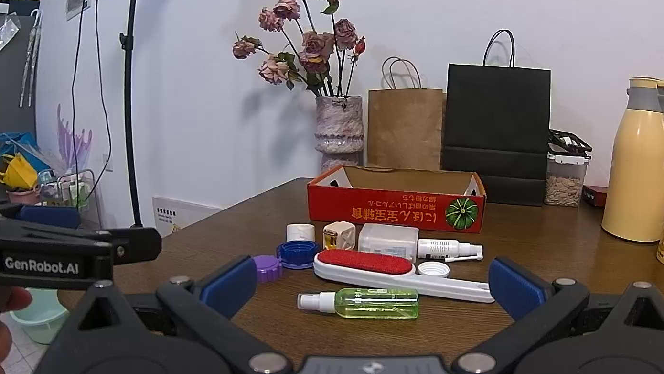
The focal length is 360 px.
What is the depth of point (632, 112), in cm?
54.3
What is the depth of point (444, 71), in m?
0.91
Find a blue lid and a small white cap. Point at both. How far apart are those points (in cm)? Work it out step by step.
Blue lid: at (297, 254), depth: about 46.9 cm
Small white cap: at (433, 269), depth: about 44.4 cm
Difference across the image: about 18.2 cm
Depth difference = 46.9 - 44.4 = 2.5 cm
Straight-line distance = sqrt(difference across the image^2 + depth difference^2) = sqrt(18.2^2 + 2.5^2) = 18.4 cm
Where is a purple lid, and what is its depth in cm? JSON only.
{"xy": [267, 268], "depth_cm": 43.2}
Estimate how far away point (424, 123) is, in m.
0.88
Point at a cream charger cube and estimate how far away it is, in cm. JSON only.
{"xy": [340, 235], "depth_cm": 51.4}
